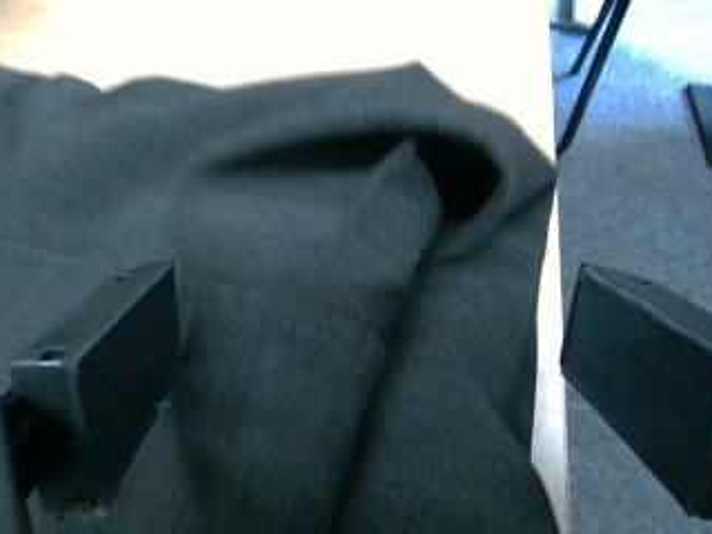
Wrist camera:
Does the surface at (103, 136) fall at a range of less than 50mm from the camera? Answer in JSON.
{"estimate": false}
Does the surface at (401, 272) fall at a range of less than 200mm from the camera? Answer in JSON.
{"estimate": true}
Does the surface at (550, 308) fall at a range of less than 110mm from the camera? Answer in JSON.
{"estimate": false}
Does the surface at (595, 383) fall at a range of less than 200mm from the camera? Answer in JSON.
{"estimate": true}
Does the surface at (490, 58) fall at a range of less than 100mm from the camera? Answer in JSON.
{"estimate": false}
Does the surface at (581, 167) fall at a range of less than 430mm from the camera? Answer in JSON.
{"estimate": false}
